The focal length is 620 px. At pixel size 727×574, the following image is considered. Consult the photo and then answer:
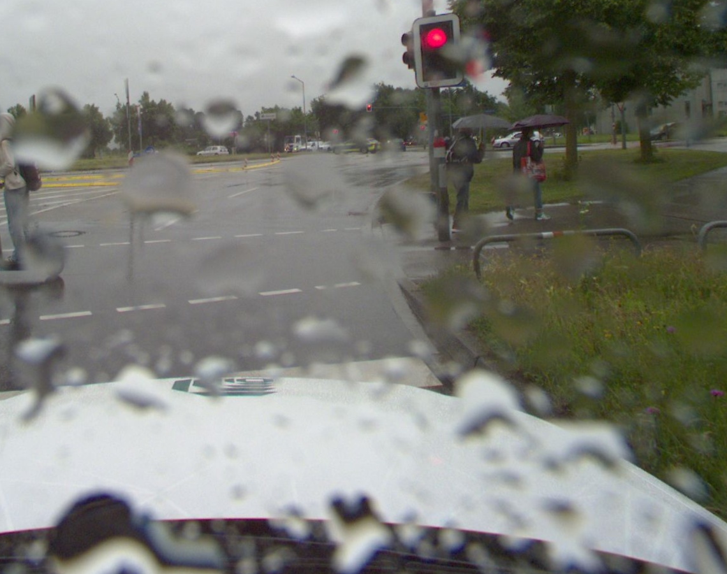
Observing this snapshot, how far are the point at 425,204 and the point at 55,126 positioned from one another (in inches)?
328

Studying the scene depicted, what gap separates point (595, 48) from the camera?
18.4m

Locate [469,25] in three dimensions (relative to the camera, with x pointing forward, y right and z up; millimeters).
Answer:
(16284, 2753, 6722)

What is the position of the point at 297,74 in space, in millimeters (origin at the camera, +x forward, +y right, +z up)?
(43631, -4725, 15188)

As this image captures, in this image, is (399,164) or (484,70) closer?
(399,164)

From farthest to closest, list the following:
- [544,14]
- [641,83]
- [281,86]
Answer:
1. [281,86]
2. [641,83]
3. [544,14]

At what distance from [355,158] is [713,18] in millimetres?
36658

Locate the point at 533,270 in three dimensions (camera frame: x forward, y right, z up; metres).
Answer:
(6.04, 1.41, 0.20)

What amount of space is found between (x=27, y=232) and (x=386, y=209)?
24.4ft

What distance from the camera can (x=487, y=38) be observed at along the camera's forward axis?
1731 cm

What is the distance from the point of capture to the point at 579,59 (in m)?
19.3

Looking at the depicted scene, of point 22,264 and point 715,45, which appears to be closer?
point 22,264

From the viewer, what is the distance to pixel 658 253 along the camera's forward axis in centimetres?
656

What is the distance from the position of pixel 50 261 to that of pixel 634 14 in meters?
14.6

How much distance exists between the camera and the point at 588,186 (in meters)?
16.5

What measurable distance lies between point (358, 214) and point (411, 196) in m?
2.24

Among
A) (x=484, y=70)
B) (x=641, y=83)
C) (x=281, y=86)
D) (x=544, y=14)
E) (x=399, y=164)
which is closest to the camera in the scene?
(x=399, y=164)

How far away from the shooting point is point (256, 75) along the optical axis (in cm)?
4310

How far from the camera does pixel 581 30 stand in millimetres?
17228

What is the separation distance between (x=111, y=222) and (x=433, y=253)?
48.3 feet

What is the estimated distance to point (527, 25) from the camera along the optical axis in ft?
52.9

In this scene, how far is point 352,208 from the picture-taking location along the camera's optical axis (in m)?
13.6

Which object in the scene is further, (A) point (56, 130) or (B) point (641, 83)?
(B) point (641, 83)
